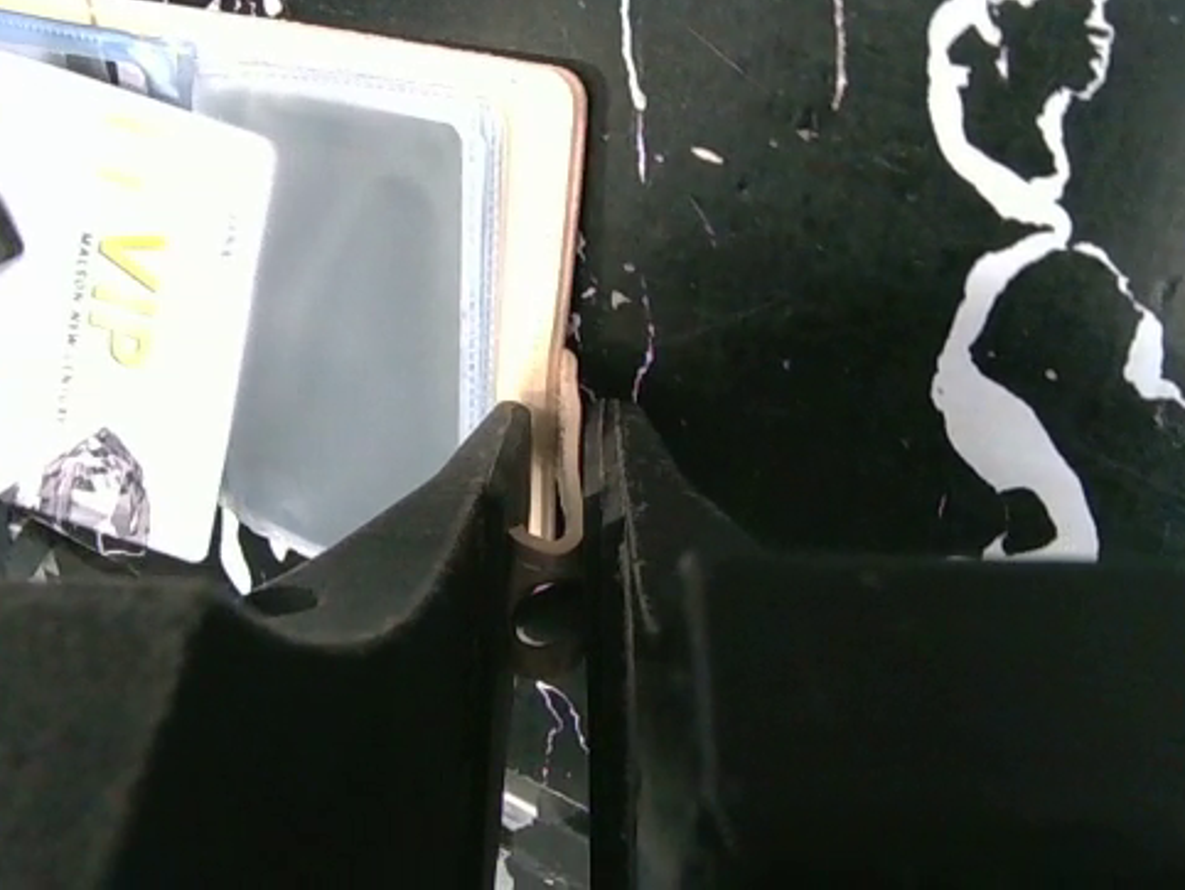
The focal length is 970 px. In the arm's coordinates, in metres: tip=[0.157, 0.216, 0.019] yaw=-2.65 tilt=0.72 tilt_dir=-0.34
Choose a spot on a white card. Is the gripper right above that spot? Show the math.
White card: pixel (97, 372)
Spot straight below the gripper: (585, 399)
Offset right in the picture ~ -0.087 m
Offset up in the picture ~ -0.007 m, ignoring height (the point only appears above the landing spot because of the viewpoint)
Picture right, in the arm's axes = (cos(yaw), sin(yaw)) = (cos(-2.65), sin(-2.65)) = (-0.882, -0.472)
Picture up, in the arm's axes = (-sin(yaw), cos(yaw)) = (0.472, -0.882)
Move = offset right * picture right + offset up * picture up = -0.087 * (-0.882, -0.472) + (-0.007) * (0.472, -0.882) = (0.073, 0.047) m
Goal = tip + move = (0.157, 0.216) + (0.073, 0.047) = (0.230, 0.263) m
Distance to move = sqrt(0.073**2 + 0.047**2) = 0.087 m
Lined up (within 0.02 m)? 0.087 >= 0.02, so no
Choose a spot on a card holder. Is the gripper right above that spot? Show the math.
Card holder: pixel (151, 67)
Spot straight below the gripper: (585, 399)
Offset right in the picture ~ -0.081 m
Offset up in the picture ~ 0.047 m
Picture right, in the arm's axes = (cos(yaw), sin(yaw)) = (cos(-2.65), sin(-2.65)) = (-0.882, -0.472)
Picture up, in the arm's axes = (-sin(yaw), cos(yaw)) = (0.472, -0.882)
Move = offset right * picture right + offset up * picture up = -0.081 * (-0.882, -0.472) + 0.047 * (0.472, -0.882) = (0.094, -0.003) m
Goal = tip + move = (0.157, 0.216) + (0.094, -0.003) = (0.251, 0.213) m
Distance to move = sqrt(0.094**2 + (-0.003)**2) = 0.094 m
Lined up (within 0.02 m)? 0.094 >= 0.02, so no
